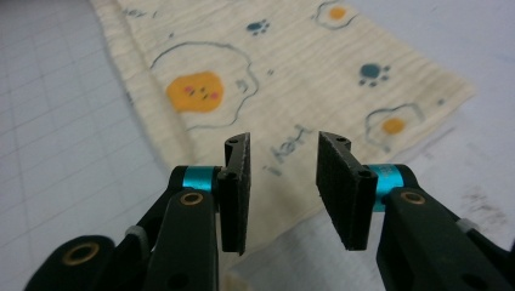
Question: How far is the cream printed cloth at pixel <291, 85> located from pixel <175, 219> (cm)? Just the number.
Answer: 12.4

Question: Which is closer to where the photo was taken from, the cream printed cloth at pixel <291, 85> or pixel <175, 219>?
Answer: pixel <175, 219>

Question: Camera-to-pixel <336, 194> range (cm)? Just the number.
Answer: 8.6

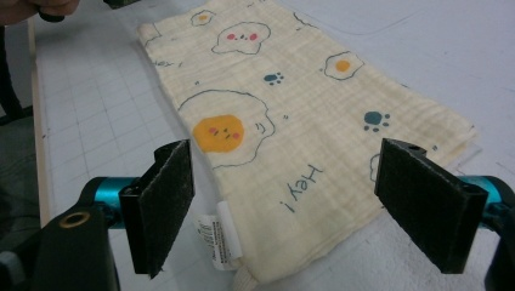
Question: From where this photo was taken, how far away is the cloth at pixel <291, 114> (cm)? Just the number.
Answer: 18.8

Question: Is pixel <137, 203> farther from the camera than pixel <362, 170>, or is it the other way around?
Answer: pixel <362, 170>

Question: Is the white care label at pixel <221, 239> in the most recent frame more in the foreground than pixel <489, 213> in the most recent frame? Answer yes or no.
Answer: no

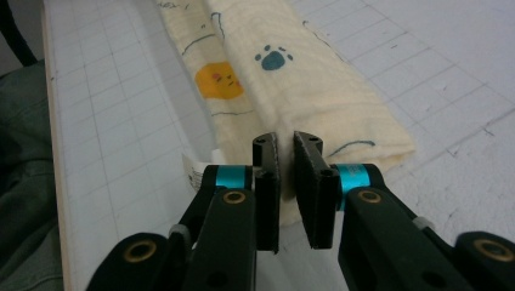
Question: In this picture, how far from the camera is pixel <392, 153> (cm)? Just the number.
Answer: 11.7

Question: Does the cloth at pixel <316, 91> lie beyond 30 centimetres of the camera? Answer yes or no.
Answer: no

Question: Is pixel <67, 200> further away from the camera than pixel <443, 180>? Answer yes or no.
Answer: yes

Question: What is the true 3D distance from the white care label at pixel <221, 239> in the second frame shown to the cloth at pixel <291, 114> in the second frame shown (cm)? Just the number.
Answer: 9.7

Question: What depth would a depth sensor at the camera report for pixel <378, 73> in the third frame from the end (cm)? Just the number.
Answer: 16.2

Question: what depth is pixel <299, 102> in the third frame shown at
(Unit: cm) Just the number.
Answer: 12.5

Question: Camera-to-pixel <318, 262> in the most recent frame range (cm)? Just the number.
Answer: 11.4

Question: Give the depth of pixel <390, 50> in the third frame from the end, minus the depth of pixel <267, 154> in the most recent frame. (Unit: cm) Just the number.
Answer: 8.3

